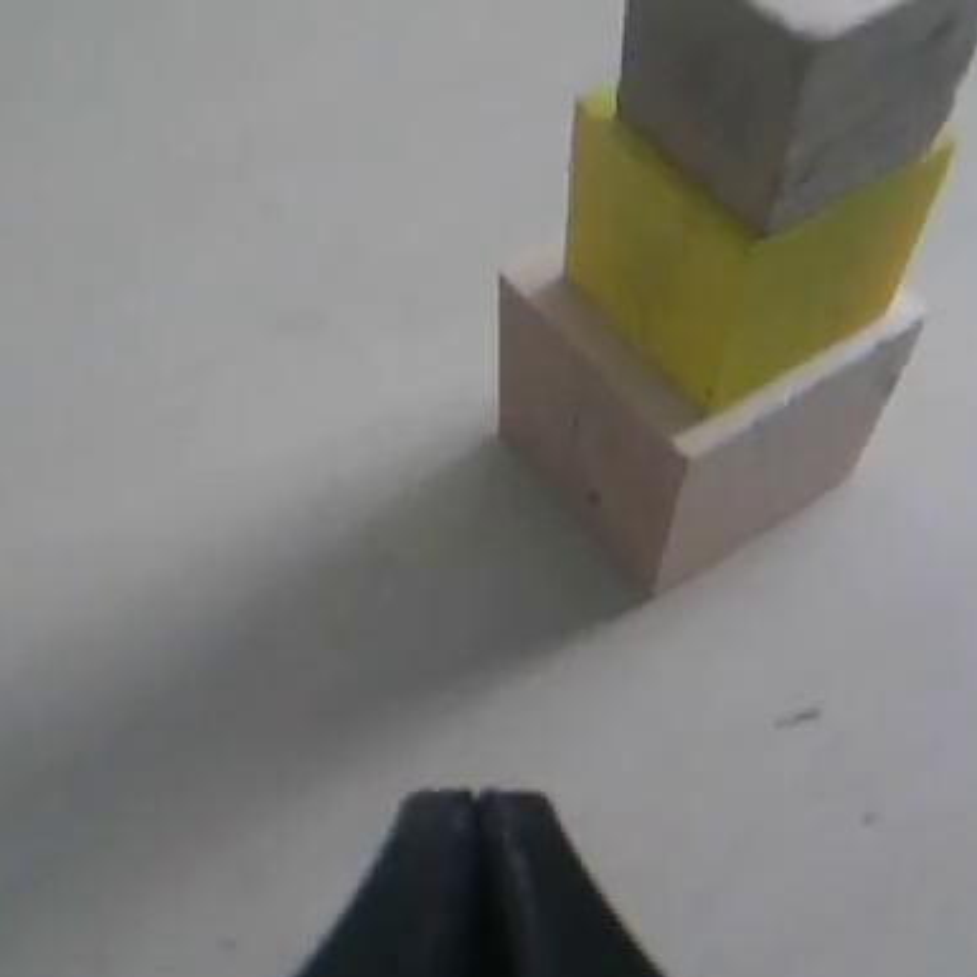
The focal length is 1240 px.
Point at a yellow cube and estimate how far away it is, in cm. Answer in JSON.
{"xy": [724, 305], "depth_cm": 27.0}
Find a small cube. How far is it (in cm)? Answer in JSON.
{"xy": [787, 102], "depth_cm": 22.6}
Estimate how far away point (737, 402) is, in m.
0.307
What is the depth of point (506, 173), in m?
0.458
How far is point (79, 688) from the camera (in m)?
0.356
